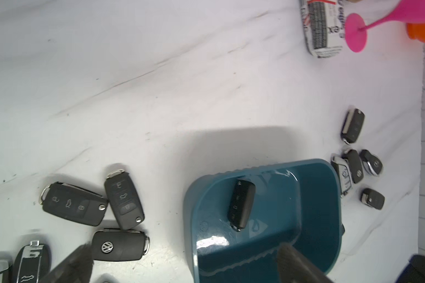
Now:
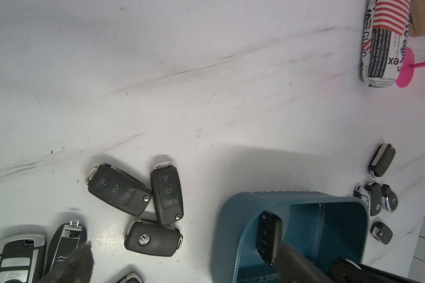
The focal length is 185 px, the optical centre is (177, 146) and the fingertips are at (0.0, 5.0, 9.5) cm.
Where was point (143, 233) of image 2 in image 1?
[105, 241]
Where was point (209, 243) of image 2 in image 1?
[181, 240]
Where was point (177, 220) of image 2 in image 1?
[139, 222]
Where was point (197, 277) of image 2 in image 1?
[176, 276]
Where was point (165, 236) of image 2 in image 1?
[129, 241]
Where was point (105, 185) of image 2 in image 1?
[58, 202]
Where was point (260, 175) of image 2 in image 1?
[221, 164]
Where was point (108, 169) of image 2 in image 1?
[59, 186]
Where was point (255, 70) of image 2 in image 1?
[194, 67]
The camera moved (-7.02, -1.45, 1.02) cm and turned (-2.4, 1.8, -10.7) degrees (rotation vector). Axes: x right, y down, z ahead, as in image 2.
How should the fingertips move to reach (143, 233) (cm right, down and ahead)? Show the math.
Match in image 1: (105, 241)
Lens distortion: small
With the camera's turn undone = (105, 241) rotated by (2.4, -1.8, 10.7) degrees = (84, 217)
Disparity in x = 84 - 143 = -59 px
Pixels from centre = 84 - 177 = -93 px
Depth = (focal length * move right - pixels from centre * move ahead) / disparity = (185 * (-7.02) - (-93) * 1.02) / (-59) = (-1298.7 - (-94.86)) / (-59) = -1203.84 / (-59) = 20.4 cm
Right of the camera ~ -3.8 cm
Down from the camera ~ 9.1 cm
Offset = (right, down, depth) - fingertips = (-3.8, 9.1, 20.4) - (0.0, 5.0, 9.5) = (-3.8, 4.1, 10.9) cm
Would the fingertips close on that exact spot? no
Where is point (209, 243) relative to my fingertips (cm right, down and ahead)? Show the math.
Match in image 1: (181, 240)
Lens distortion: small
With the camera's turn undone = (181, 240) rotated by (2.4, -1.8, 10.7) degrees = (159, 229)
Disparity in x = 159 - 209 = -50 px
Pixels from centre = 159 - 177 = -18 px
Depth = (focal length * move right - pixels from centre * move ahead) / disparity = (185 * (-7.02) - (-18) * 1.02) / (-50) = (-1298.7 - (-18.36)) / (-50) = -1280.34 / (-50) = 25.6 cm
Right of the camera ~ 4.4 cm
Down from the camera ~ 12.6 cm
Offset = (right, down, depth) - fingertips = (4.4, 12.6, 25.6) - (0.0, 5.0, 9.5) = (4.4, 7.6, 16.1) cm
Would the fingertips close on that exact spot? no
